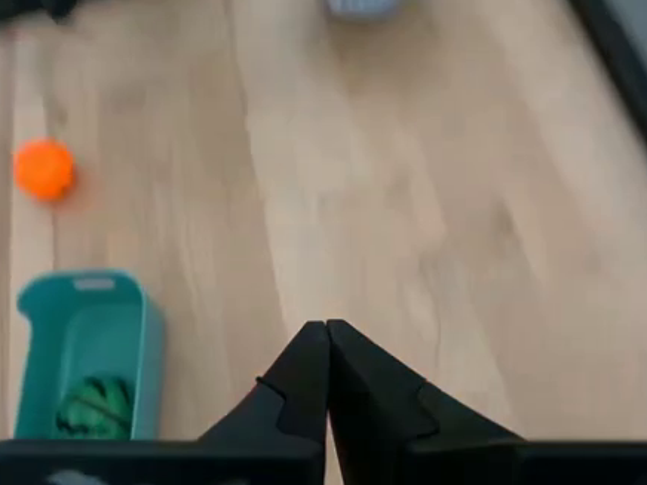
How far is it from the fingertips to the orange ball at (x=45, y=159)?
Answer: Around 38.5 centimeters to the orange ball at (x=45, y=159).
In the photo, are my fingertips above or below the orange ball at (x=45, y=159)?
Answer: The fingertips appear below the orange ball at (x=45, y=159) in the photo.
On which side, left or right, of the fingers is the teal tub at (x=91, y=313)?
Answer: The answer is left.
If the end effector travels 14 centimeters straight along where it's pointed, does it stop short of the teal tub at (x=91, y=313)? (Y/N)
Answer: Y
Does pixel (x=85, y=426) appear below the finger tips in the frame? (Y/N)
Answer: Y.
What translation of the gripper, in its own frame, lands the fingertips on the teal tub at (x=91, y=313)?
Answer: Move the gripper 16.4 centimeters to the left, 12.7 centimeters down and 25.7 centimeters forward.
